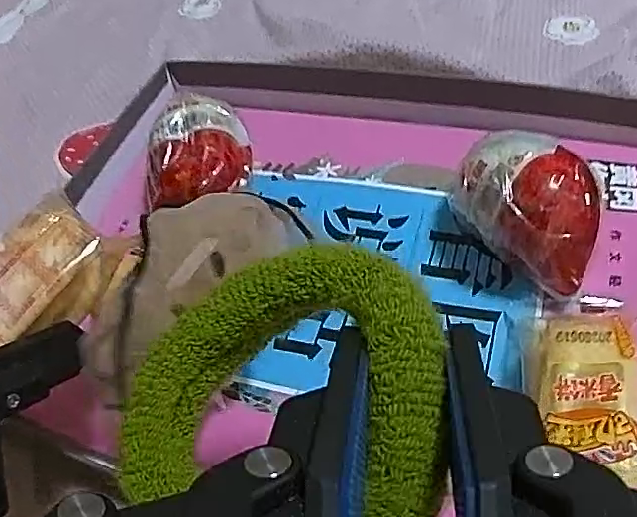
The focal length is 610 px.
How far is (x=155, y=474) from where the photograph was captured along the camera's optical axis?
0.116m

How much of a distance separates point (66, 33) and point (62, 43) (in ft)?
0.046

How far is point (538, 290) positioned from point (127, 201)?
0.215 m

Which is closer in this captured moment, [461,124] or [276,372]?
[276,372]

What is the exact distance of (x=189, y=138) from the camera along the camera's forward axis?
27.5 centimetres

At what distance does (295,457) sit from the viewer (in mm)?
81

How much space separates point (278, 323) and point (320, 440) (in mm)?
50

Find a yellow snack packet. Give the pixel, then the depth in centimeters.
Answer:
[589, 401], 18.2 centimeters

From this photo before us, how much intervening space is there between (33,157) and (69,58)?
0.359ft

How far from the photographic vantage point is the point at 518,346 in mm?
232

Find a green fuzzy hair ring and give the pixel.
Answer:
(218, 337)

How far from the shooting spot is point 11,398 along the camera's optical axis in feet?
0.499

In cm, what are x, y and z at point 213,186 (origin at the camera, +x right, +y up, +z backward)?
(-4.8, 3.2, -27.3)

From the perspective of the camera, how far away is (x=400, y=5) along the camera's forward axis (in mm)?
390

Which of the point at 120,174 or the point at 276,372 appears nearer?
the point at 276,372

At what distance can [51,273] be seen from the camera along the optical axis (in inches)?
7.06

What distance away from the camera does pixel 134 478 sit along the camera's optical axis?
0.116 meters

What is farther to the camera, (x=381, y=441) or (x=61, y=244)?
(x=61, y=244)

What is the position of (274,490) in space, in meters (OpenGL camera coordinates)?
(-0.006, -0.030, -0.076)
